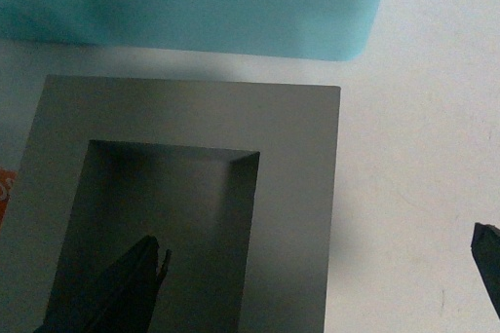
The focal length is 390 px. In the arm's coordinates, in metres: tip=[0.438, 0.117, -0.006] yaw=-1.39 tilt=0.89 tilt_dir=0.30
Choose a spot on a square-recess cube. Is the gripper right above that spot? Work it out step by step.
Square-recess cube: at (292, 207)
Going straight down, the gripper lands at: (298, 239)
Error right in the image ≈ -0.002 m
Error up in the image ≈ 0.007 m
Image right, in the arm's axes = (cos(yaw), sin(yaw)) = (cos(-1.39), sin(-1.39)) = (0.180, -0.984)
Image up, in the arm's axes = (-sin(yaw), cos(yaw)) = (0.984, 0.180)
Move = error right * image right + error up * image up = -0.002 * (0.180, -0.984) + 0.007 * (0.984, 0.180) = (0.007, 0.003) m
Target = tip + move = (0.438, 0.117) + (0.007, 0.003) = (0.445, 0.120) m
Length of the move = sqrt(0.007^2 + 0.003^2) = 0.008 m
Lined up (within 0.02 m)? 0.008 < 0.02, so yes
